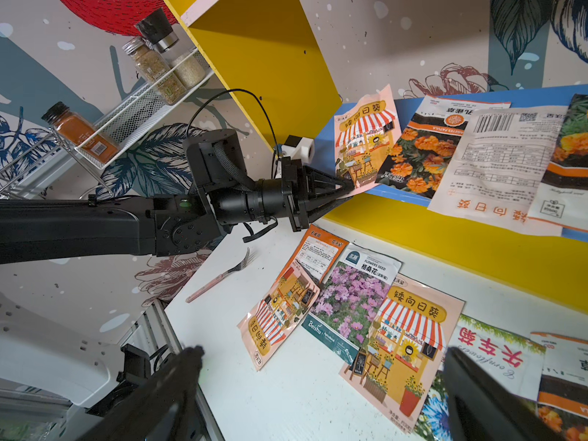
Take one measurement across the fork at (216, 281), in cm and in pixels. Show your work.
True size ≈ 17.0 cm
Edges: (196, 298), (249, 255)
Apparent size = √((249 − 196)² + (298 − 255)²) = 68 px
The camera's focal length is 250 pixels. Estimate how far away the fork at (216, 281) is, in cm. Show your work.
Depth = focal length × true size / apparent size = 250 × 17.0 / 68 = 62.5 cm
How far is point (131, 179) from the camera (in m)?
0.610
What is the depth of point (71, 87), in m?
0.508
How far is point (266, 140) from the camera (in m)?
0.443
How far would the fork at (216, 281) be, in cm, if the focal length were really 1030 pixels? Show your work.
Depth = focal length × true size / apparent size = 1030 × 17.0 / 68 = 257.5 cm
